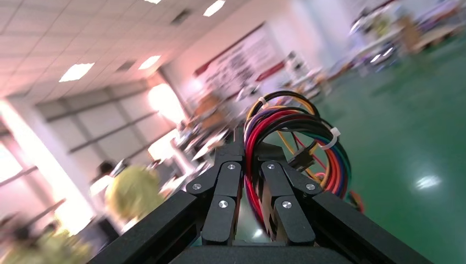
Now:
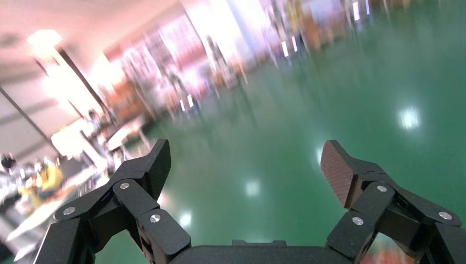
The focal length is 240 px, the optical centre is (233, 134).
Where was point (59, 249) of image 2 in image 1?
on the gripper
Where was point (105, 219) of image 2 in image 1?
on the gripper
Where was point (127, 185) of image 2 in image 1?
on the gripper
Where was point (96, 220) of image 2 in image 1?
on the gripper
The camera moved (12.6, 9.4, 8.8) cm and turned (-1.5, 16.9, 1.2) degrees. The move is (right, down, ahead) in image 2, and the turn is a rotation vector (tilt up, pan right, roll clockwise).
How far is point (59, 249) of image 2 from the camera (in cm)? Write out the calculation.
Same point in image 1: it moves with the camera, so can't triangulate
Depth by eye ≈ 7.4 cm
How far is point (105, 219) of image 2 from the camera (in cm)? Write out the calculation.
Same point in image 1: it moves with the camera, so can't triangulate
Depth by eye ≈ 9.8 cm
